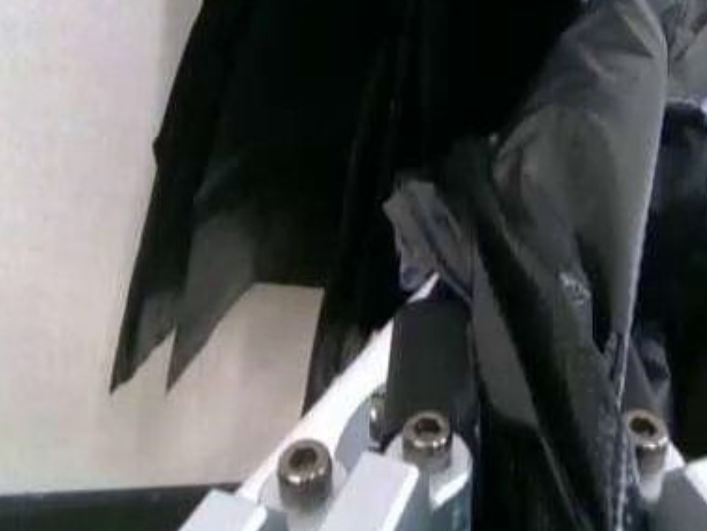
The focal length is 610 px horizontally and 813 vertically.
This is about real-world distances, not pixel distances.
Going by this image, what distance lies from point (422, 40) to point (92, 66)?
17.2cm

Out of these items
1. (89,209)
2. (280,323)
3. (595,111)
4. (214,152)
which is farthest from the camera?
(280,323)

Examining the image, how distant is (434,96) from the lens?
10.38 inches

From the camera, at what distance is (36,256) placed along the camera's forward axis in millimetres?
365

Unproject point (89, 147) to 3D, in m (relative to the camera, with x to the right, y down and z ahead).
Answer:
(-0.137, -0.046, 0.344)

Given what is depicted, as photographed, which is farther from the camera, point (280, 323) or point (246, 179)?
point (280, 323)

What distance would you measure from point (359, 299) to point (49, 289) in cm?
19.0

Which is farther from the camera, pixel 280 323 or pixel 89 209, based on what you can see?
pixel 280 323

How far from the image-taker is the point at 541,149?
129 mm

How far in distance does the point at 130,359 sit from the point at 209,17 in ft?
0.460

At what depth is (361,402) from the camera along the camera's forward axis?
112 mm

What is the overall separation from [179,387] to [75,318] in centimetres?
8.3

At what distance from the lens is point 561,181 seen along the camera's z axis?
0.124 metres

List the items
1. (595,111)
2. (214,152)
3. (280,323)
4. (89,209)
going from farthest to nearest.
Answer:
1. (280,323)
2. (89,209)
3. (214,152)
4. (595,111)

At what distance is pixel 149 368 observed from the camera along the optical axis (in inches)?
16.94

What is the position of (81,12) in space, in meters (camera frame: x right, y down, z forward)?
(-0.127, -0.089, 0.311)

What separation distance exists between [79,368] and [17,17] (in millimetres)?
173

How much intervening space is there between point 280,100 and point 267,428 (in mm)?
275

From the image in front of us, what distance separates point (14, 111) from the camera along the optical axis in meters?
0.324

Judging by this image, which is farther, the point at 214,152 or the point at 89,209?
the point at 89,209

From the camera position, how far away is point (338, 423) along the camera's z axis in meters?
0.109

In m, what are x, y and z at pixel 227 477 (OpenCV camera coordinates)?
(-0.101, 0.131, 0.514)

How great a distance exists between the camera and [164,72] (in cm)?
33.6
